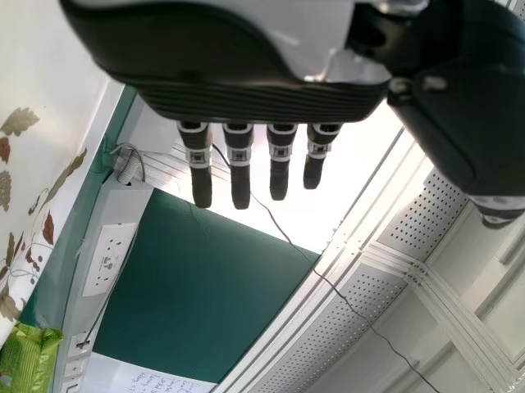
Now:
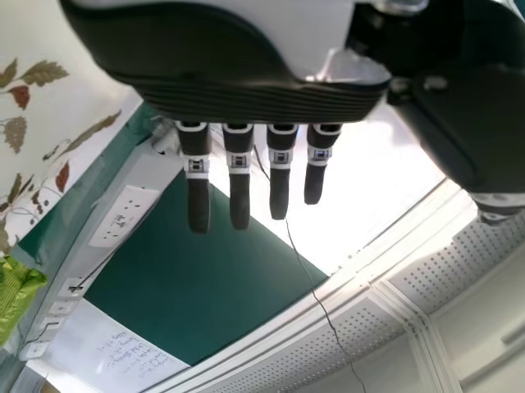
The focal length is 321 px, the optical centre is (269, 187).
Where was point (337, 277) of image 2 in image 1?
[329, 252]
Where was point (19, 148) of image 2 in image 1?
[7, 205]
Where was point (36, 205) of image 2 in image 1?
[31, 264]
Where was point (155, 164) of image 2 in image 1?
[125, 197]
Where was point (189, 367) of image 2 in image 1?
[216, 385]
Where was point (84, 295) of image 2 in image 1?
[93, 349]
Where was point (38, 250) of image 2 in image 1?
[34, 318]
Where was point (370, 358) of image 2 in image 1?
[383, 319]
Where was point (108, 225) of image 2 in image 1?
[97, 271]
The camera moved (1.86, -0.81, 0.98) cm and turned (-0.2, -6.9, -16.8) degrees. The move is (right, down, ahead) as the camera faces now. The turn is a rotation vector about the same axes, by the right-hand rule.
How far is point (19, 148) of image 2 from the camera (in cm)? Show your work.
Match in image 1: (7, 205)
Lens distortion: too large to triangulate
Estimated depth ≈ 15.0 cm
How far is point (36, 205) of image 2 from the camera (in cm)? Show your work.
Match in image 1: (31, 264)
Lens distortion: too large to triangulate
Estimated depth ≈ 22.4 cm
